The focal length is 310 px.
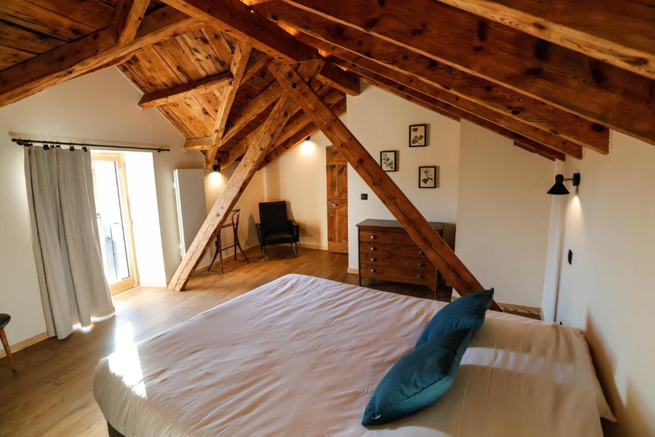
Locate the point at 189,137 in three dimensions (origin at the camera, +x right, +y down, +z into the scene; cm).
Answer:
(-211, -123, 480)

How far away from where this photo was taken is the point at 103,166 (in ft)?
13.7

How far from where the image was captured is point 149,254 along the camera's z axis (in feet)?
15.0

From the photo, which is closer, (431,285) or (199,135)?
(431,285)

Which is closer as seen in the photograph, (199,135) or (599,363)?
(599,363)

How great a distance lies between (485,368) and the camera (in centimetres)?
152

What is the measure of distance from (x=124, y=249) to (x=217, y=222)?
152 centimetres

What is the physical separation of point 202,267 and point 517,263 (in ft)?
14.8

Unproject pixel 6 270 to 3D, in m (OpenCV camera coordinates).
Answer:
(-2.97, 0.48, 2.91)

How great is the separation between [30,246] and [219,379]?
2.84 m

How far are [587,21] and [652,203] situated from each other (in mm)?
800

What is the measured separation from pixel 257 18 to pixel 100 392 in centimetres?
278

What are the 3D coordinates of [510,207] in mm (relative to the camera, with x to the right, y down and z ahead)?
(1973, -117, 3391)

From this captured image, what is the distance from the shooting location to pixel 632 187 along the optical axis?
1.24 meters

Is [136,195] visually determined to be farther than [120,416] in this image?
Yes

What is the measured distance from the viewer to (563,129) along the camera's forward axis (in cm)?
140

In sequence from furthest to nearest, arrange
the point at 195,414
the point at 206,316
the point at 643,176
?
the point at 206,316
the point at 195,414
the point at 643,176

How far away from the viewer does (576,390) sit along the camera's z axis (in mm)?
1335

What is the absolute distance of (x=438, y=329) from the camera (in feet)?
5.48

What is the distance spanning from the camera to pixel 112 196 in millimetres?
4312

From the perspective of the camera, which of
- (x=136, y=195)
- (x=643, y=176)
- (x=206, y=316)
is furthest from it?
(x=136, y=195)

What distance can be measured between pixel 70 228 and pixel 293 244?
161 inches

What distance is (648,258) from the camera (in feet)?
3.51
